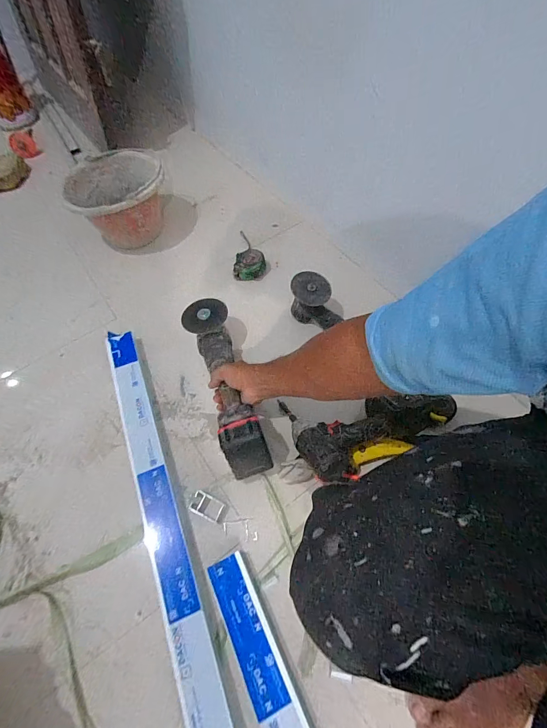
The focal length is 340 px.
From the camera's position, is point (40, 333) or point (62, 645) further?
point (40, 333)

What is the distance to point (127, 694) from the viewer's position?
501mm

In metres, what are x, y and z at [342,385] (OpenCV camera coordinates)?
(0.091, 0.029, 0.447)

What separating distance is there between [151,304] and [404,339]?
0.724 m

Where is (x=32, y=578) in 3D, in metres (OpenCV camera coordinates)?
(-0.402, 0.358, 0.565)

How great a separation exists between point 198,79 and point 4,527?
1.308 m

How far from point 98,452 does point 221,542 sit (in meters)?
0.304

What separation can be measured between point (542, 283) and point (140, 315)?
31.88 inches

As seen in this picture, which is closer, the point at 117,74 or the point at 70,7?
the point at 70,7

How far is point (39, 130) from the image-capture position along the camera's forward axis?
1.201 meters

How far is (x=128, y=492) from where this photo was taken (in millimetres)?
637

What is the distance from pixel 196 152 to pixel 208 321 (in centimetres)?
76.8

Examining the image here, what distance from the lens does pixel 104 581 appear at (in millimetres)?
565

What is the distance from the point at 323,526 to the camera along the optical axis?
10.85 inches

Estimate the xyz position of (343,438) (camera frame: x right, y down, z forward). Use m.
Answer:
(0.122, 0.131, 0.594)

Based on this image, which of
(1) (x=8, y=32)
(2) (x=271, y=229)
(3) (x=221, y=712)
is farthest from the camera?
(1) (x=8, y=32)

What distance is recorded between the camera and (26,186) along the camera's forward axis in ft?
3.614

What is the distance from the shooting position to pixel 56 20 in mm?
913

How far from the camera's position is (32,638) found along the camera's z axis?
1.745 ft

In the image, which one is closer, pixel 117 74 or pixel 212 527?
pixel 212 527

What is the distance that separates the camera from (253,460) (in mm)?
596

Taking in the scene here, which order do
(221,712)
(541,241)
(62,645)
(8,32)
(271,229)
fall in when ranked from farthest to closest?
(8,32) → (271,229) → (62,645) → (221,712) → (541,241)

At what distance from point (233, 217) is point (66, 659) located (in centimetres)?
102.5
